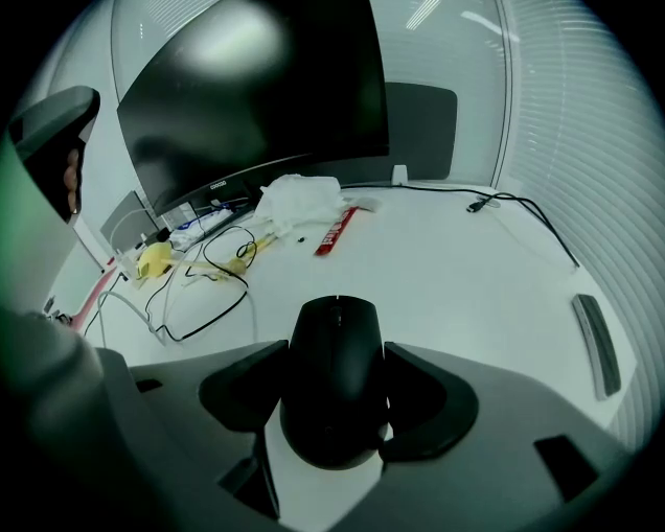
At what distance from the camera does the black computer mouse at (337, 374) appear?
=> 0.083 meters
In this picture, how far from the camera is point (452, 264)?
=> 0.175 meters
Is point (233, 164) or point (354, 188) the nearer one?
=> Point (233, 164)
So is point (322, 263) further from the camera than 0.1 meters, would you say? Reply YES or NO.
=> YES
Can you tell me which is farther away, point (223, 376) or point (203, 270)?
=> Point (203, 270)
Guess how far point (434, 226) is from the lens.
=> 0.235 meters
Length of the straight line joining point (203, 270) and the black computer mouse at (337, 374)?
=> 0.291 meters
